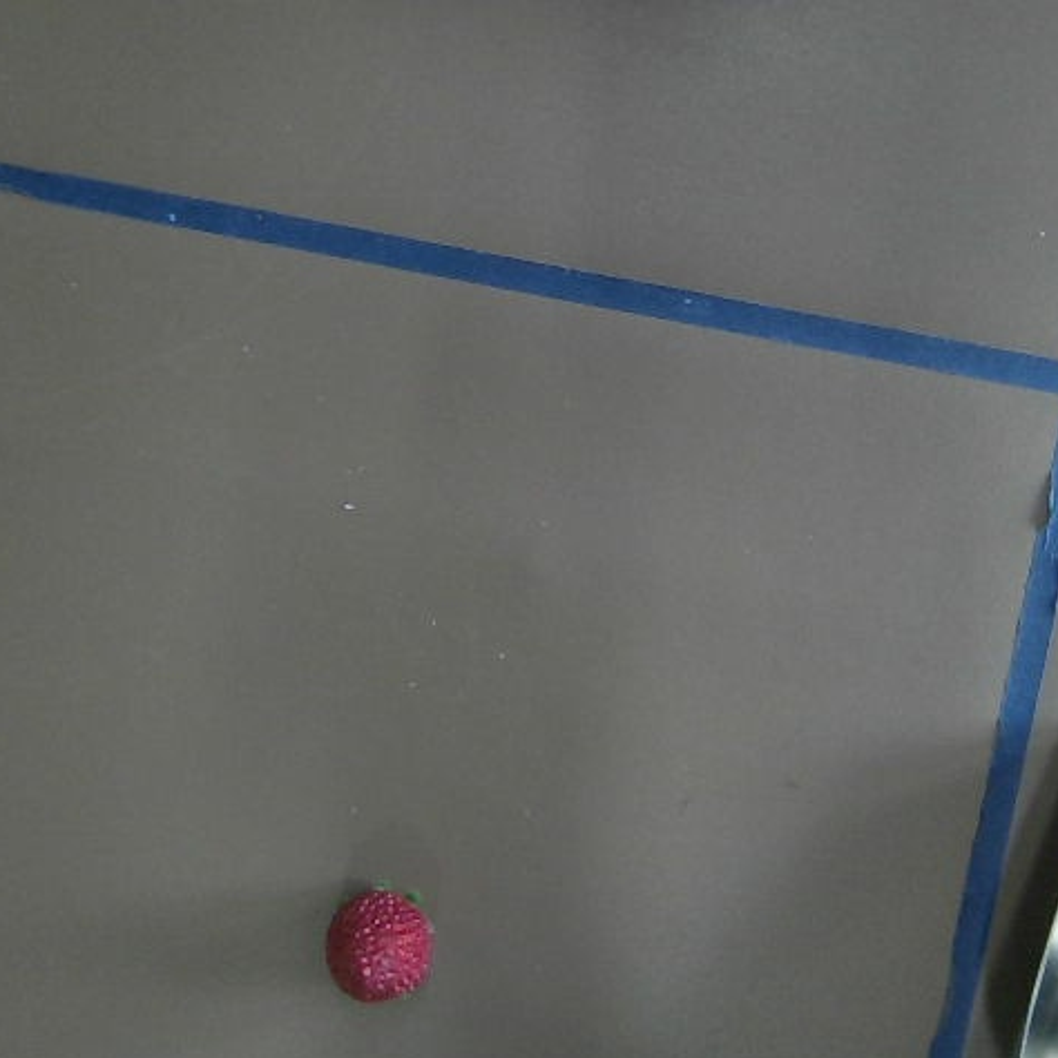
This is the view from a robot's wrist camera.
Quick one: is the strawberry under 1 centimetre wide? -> Nope
